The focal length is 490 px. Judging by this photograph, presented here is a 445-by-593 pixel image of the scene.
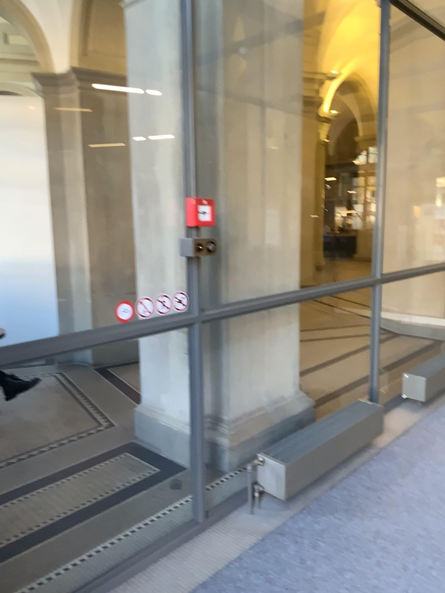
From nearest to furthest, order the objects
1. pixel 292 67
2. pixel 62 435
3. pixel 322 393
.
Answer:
pixel 292 67
pixel 62 435
pixel 322 393

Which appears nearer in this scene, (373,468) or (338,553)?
(338,553)

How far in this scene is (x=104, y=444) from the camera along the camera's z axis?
362 cm

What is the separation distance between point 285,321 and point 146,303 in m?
1.62

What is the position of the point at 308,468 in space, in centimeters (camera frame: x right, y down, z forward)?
(51, 104, 288)

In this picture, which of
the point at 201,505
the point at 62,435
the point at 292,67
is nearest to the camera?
the point at 201,505

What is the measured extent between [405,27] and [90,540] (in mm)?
4471

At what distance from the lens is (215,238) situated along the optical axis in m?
3.09

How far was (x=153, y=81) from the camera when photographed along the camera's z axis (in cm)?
315

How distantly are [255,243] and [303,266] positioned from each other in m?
0.81

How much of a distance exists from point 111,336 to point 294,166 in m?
2.15

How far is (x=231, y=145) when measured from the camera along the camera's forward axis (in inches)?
124

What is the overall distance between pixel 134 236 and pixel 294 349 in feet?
4.96

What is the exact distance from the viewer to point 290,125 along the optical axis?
3.56 meters

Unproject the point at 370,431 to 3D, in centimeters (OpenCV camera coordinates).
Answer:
(107, 101, 353)

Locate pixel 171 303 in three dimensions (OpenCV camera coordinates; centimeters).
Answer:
(-24, 7, 237)

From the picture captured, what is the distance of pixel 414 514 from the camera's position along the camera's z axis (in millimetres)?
2678

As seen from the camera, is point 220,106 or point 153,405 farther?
point 153,405

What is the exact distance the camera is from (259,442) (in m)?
3.45

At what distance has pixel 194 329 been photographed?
2471 millimetres

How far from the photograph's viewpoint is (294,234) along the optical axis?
12.2 ft

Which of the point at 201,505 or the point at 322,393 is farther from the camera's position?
the point at 322,393

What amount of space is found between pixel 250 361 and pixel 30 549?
1732 mm
